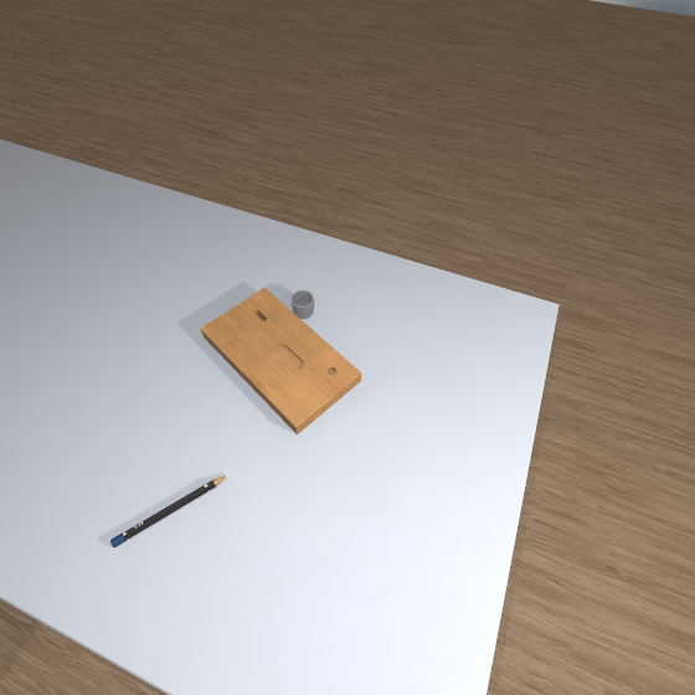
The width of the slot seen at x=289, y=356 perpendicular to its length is 1.6 centimeters.
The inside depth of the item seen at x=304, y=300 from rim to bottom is 2.1 centimeters.
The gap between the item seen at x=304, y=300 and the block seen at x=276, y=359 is 0.7 centimeters.
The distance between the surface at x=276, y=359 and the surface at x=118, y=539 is 26.7 centimeters.
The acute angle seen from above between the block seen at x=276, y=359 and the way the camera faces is 45°.
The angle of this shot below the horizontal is 55°.
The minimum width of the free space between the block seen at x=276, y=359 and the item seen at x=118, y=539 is 9.0 centimeters.
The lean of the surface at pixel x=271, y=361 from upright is 90°.
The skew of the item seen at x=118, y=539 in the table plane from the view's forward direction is 55°.
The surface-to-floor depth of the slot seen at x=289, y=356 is 0.4 centimeters.
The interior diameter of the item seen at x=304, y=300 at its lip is 2.9 centimeters.
